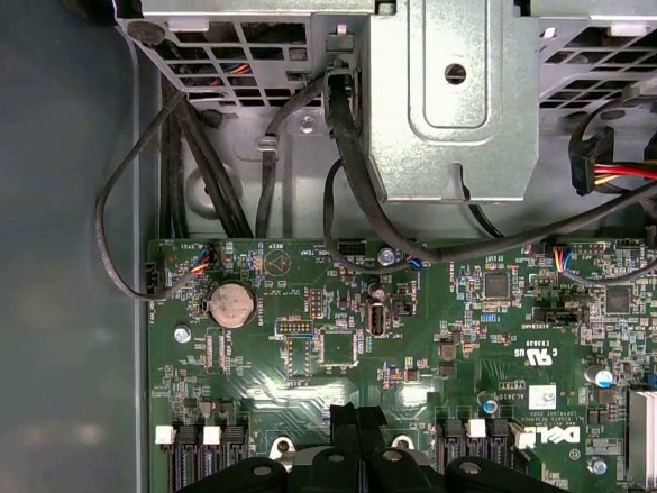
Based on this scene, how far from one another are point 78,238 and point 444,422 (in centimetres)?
16.7

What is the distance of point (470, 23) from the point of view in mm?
124

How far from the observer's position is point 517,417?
207mm

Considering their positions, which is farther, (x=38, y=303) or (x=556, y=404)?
(x=556, y=404)

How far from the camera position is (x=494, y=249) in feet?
0.655

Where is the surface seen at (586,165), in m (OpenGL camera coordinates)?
(0.098, 0.031, -0.166)

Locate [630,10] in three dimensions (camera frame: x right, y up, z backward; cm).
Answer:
(8.8, 6.9, -12.8)

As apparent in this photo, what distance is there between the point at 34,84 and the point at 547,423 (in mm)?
244

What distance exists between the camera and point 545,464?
20.7 centimetres

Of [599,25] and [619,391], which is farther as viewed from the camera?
[619,391]

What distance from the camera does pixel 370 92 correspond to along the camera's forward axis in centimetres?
12.5

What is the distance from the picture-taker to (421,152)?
4.90 inches

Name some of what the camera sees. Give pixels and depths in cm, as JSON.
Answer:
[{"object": "green board", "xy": [498, 345], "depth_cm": 20.7}]

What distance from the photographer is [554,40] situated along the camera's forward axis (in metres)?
0.141

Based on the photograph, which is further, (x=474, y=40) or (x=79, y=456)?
(x=79, y=456)

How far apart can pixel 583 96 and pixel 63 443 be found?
24.4 cm

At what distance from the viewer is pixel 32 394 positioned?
5.02 inches

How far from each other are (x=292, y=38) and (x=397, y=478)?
0.129 m
